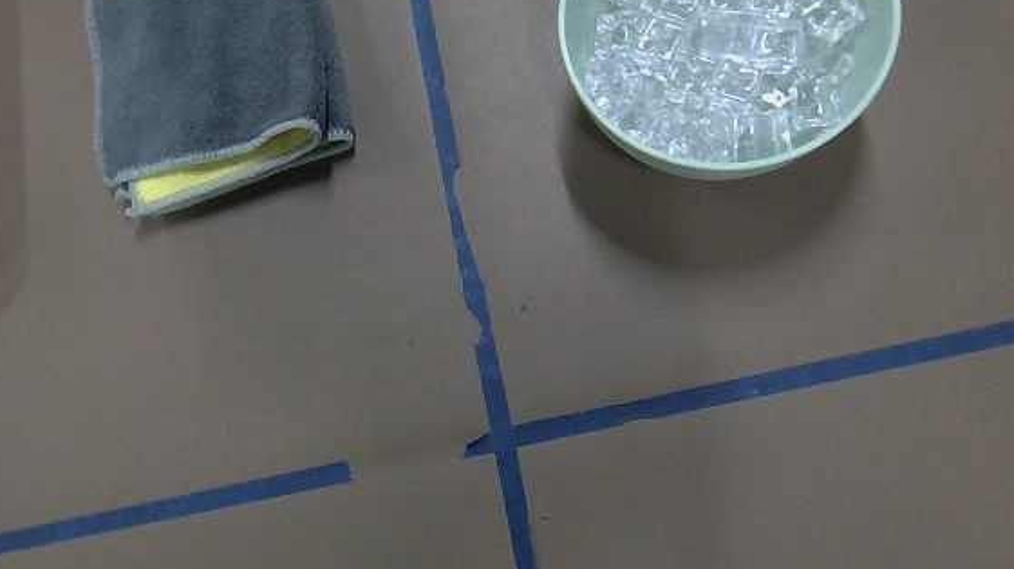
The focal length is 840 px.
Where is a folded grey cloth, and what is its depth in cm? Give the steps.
Pixel: (217, 62)
Edges: (94, 108), (337, 45)
Apparent span = sqrt((337 - 94)^2 + (108 - 45)^2) = 251 px
Physical span ≈ 12.7 cm
Depth = focal length * physical span / apparent span = 840 * 12.7 / 251 = 42.5 cm
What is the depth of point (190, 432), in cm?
39.6
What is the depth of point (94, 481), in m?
0.398
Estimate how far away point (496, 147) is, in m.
0.400
